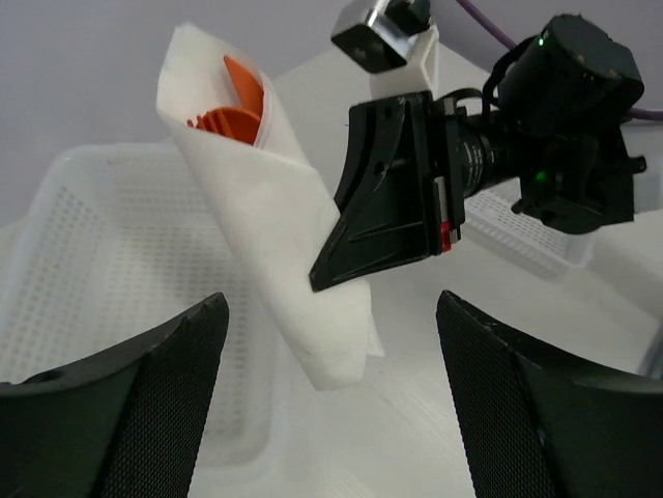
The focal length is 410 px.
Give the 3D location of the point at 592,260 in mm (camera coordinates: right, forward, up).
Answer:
(383, 598, -13)

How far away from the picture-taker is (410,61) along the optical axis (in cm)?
24.4

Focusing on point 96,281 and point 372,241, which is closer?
point 372,241

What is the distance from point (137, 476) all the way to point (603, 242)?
2.315 ft

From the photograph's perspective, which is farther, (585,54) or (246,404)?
(246,404)

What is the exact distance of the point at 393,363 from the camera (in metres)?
0.484

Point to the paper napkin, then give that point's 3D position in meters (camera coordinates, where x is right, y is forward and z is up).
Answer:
[281,233], at (-0.028, 0.212, 0.010)

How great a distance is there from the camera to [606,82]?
0.236 meters

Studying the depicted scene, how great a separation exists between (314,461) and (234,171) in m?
0.347

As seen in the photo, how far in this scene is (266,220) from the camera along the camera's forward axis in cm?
20.5

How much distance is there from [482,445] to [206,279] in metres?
0.451

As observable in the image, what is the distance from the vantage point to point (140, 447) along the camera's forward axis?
84 mm

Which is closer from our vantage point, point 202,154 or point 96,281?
point 202,154

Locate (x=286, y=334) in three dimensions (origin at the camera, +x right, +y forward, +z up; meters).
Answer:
(-0.029, 0.240, -0.049)

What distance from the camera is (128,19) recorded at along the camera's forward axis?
459mm

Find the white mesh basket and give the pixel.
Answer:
(94, 260)

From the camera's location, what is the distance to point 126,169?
0.476 m

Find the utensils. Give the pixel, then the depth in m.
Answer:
[244,126], 0.195 m

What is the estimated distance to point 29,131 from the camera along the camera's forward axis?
0.457m

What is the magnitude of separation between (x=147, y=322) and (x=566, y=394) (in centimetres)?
48.4
